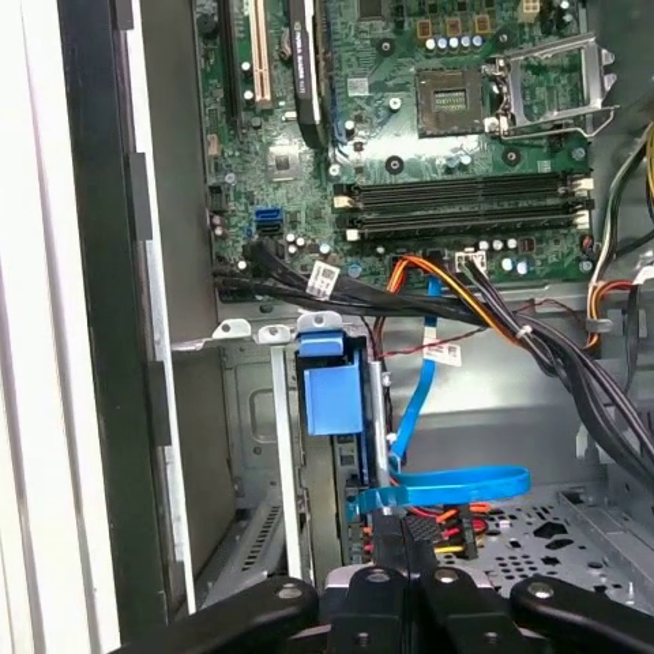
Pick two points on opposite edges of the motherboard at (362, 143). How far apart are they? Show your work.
Real span ≈ 24.6 cm
Opposite edges: (205, 143), (589, 143)
Apparent span = 589 - 205 = 384 px
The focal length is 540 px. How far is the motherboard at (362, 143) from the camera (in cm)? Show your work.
Distance = focal length × real span / apparent span = 540 × 24.6 / 384 = 34.6 cm
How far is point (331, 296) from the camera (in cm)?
28.4
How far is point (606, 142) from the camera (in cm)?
35.5
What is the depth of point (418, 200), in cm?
34.1
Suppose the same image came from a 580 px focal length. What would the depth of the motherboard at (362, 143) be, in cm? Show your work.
Distance = focal length × real span / apparent span = 580 × 24.6 / 384 = 37.2 cm
